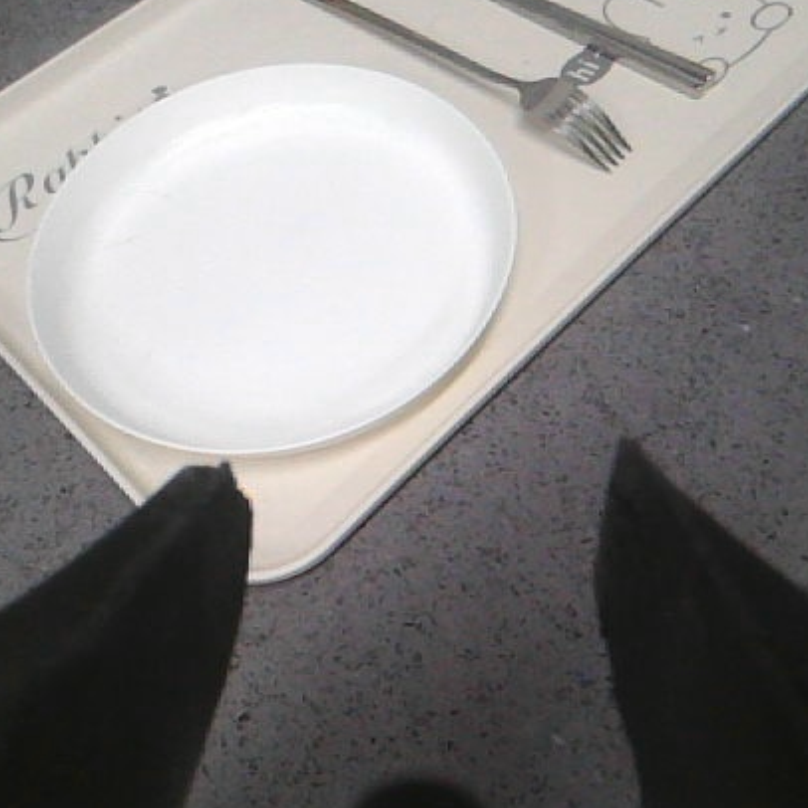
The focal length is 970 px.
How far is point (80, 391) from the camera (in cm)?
33.7
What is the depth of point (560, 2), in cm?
45.6
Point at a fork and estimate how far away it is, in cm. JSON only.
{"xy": [556, 106], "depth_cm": 39.7}
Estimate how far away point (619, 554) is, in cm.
11.9
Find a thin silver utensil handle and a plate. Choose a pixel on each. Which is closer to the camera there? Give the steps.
Thin silver utensil handle: at (657, 62), depth ≈ 42.4 cm
Plate: at (273, 257), depth ≈ 38.0 cm
Depths: 38.0 < 42.4
Answer: plate
